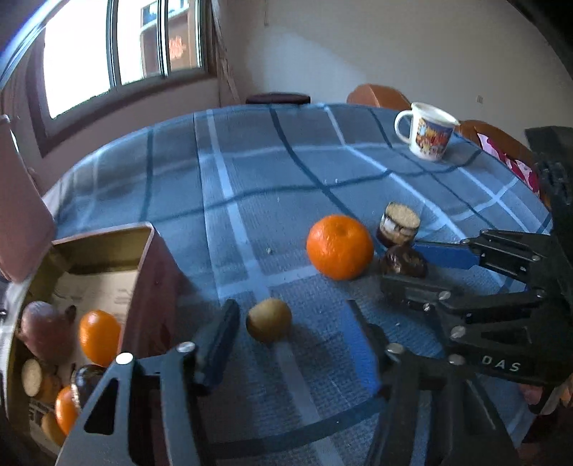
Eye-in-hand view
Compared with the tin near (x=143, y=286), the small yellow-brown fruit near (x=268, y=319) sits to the right in the photo.
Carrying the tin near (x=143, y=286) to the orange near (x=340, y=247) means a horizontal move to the right in the frame.
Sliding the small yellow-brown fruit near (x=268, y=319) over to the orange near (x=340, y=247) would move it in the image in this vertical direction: up.
